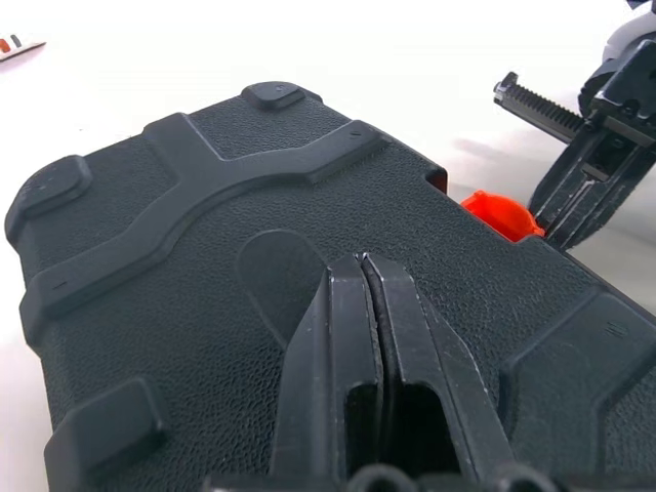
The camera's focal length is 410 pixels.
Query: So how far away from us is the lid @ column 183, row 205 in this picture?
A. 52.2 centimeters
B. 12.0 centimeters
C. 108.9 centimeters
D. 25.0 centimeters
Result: B. 12.0 centimeters
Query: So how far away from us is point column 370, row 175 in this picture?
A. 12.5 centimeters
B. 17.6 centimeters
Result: A. 12.5 centimeters
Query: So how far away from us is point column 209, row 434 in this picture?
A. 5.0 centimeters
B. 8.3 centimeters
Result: B. 8.3 centimeters
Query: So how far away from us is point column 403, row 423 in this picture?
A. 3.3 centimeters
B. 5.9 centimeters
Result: B. 5.9 centimeters
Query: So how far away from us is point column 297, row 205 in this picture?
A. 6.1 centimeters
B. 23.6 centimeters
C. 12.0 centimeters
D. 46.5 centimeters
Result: C. 12.0 centimeters
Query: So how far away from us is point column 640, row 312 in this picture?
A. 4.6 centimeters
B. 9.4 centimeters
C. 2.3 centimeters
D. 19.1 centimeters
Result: B. 9.4 centimeters
